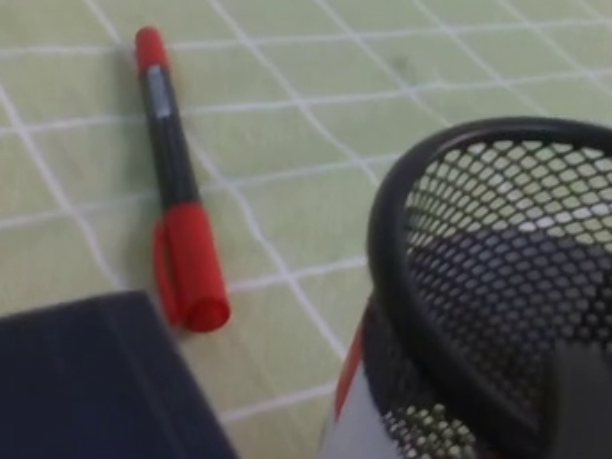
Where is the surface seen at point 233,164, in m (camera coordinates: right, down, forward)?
(-0.022, -0.020, 0.334)

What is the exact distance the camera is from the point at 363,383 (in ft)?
0.559

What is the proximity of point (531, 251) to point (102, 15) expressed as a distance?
8.75 inches

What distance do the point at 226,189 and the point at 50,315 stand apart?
0.452 ft

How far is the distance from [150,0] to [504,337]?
23.3 cm

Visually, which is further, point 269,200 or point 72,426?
point 269,200

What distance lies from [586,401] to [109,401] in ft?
0.326

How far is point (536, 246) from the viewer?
20.9 cm

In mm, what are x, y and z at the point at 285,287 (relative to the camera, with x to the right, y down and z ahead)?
(-6, 16, 297)

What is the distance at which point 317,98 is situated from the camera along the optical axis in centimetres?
37.4

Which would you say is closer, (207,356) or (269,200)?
(207,356)

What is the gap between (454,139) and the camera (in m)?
0.185

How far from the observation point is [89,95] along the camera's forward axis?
1.127 feet

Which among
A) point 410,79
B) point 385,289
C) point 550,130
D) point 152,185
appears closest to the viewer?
point 385,289

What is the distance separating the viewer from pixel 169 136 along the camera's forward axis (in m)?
0.323

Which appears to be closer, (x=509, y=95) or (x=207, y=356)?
(x=207, y=356)

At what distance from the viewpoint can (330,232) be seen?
31.9cm

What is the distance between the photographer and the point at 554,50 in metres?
0.449

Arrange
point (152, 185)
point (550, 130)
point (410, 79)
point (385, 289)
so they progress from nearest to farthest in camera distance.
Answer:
point (385, 289)
point (550, 130)
point (152, 185)
point (410, 79)

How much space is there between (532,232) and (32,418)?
0.321ft

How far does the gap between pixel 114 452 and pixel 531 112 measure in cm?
27.5

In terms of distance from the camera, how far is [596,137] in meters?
0.199

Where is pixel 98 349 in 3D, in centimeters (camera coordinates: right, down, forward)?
(-3.5, 2.0, 18.5)
